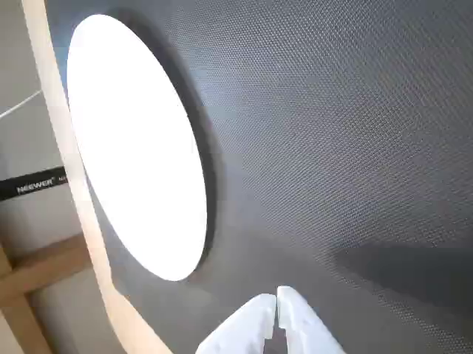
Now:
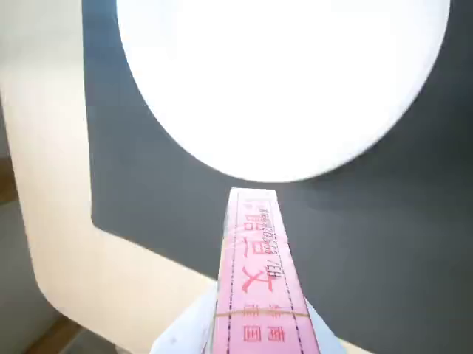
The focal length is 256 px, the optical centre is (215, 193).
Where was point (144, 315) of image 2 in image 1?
out of view
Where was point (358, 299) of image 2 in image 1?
out of view
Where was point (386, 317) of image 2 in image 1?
out of view
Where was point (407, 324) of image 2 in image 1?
out of view
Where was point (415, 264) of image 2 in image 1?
out of view
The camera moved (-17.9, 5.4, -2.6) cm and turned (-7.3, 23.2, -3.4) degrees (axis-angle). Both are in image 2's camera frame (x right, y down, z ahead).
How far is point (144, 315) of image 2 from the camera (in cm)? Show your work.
In image 1: out of view, so can't triangulate
Estimated depth ~ 30.1 cm
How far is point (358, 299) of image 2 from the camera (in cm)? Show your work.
In image 1: out of view, so can't triangulate
Estimated depth ~ 19.6 cm
